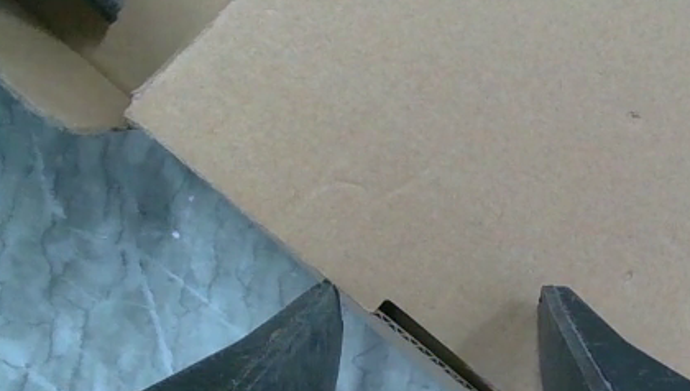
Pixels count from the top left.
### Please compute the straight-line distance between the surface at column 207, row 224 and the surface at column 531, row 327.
9.5 cm.

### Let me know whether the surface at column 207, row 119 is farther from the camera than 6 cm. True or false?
True.

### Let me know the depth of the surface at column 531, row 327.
14.6 cm.

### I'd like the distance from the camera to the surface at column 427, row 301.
14.4 cm.

